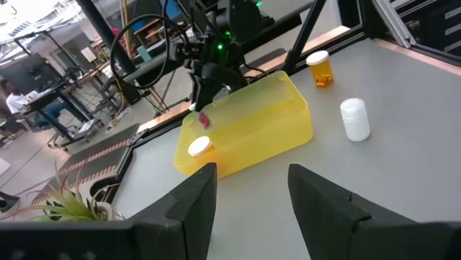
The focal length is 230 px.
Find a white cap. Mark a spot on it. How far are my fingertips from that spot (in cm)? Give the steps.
Where the fingertips would meet: at (254, 173), depth ~ 11.0 cm
White cap: at (319, 56), depth ~ 48.1 cm
Forward = object depth - fingertip depth = 48.1 - 11.0 = 37.1 cm
Right of the fingertips ~ 17.0 cm
Down from the fingertips ~ -17.6 cm
Straight-line distance = sqrt(forward**2 + right**2 + down**2) = sqrt(37.1**2 + 17.0**2 + (-17.6)**2) = 44.4 cm
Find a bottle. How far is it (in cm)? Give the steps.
Location: (354, 115)
Opposite edges: (350, 98), (360, 141)
Apparent size = sqrt((360 - 350)**2 + (141 - 98)**2) = 44 px
True size ~ 6.7 cm
Distance = focal length * true size / apparent size = 230 * 6.7 / 44 = 35.0 cm
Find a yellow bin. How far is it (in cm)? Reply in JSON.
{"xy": [260, 116], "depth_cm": 52.2}
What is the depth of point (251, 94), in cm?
52.6
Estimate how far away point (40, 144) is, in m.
4.848
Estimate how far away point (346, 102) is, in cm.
33.7
